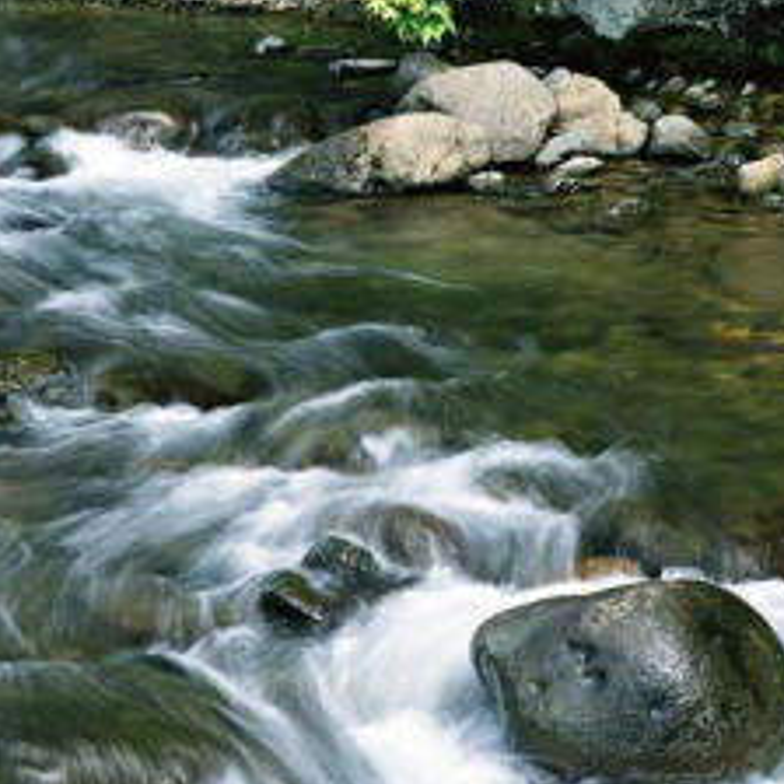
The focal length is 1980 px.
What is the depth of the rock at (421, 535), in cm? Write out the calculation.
Edge pixels: (366, 530), (464, 555)
True size ≈ 30.1 cm
Size in the image = √((464 − 366)² + (555 − 530)²) = 101 px
Depth = focal length × true size ÷ size in the image = 1980 × 30.1 ÷ 101 = 590.1 cm
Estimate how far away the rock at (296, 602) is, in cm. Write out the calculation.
Edge pixels: (256, 605), (335, 605)
True size ≈ 21.9 cm
Size in the image = 335 − 256 = 79 px
Depth = focal length × true size ÷ size in the image = 1980 × 21.9 ÷ 79 = 548.9 cm
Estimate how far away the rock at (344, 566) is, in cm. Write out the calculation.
Edge pixels: (324, 537), (372, 602)
True size ≈ 23.3 cm
Size in the image = √((372 − 324)² + (602 − 537)²) = 81 px
Depth = focal length × true size ÷ size in the image = 1980 × 23.3 ÷ 81 = 569.6 cm
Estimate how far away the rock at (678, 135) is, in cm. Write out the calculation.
Edge pixels: (647, 142), (710, 142)
True size ≈ 29.2 cm
Size in the image = 710 − 647 = 63 px
Depth = focal length × true size ÷ size in the image = 1980 × 29.2 ÷ 63 = 917.7 cm
